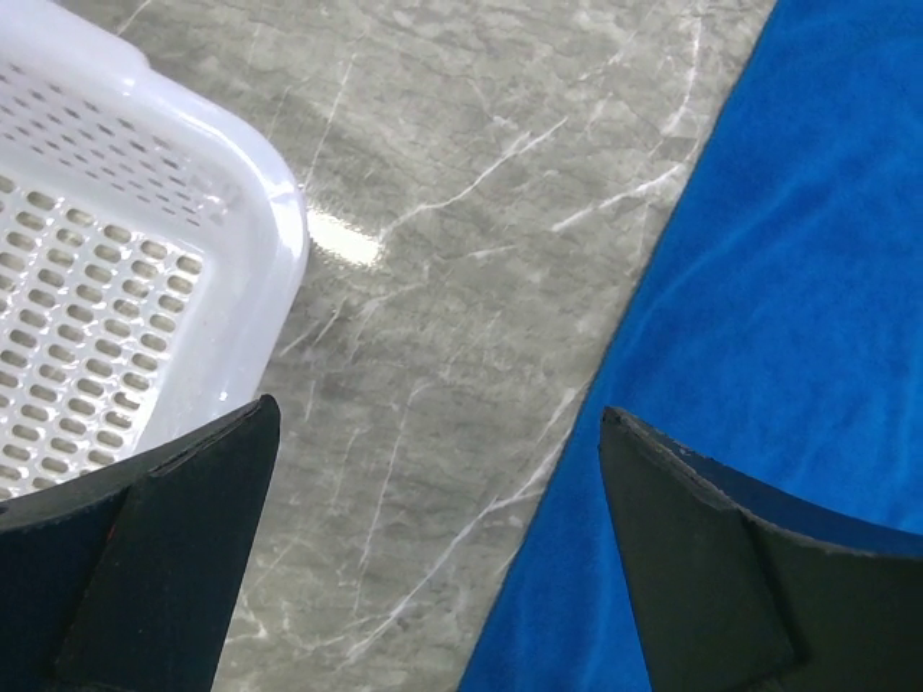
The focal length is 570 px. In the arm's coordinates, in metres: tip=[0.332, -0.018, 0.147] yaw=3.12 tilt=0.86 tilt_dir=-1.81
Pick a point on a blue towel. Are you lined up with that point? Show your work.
Blue towel: at (767, 345)
Going straight down, the gripper lands at: (383, 373)
Offset right in the image ≈ 0.221 m
Offset up in the image ≈ 0.015 m
Image right, in the arm's axes = (cos(yaw), sin(yaw)) = (cos(3.12), sin(3.12)) = (-1.000, 0.022)
Image up, in the arm's axes = (-sin(yaw), cos(yaw)) = (-0.022, -1.000)
Move = offset right × image right + offset up × image up = 0.221 × (-1.000, 0.022) + 0.015 × (-0.022, -1.000) = (-0.221, -0.010) m
Target = tip + move = (0.332, -0.018) + (-0.221, -0.010) = (0.111, -0.028) m
Length of the move = √((-0.221)² + (-0.010)²) = 0.221 m
Lined up (within 0.02 m)? 0.221 ≥ 0.02, so no
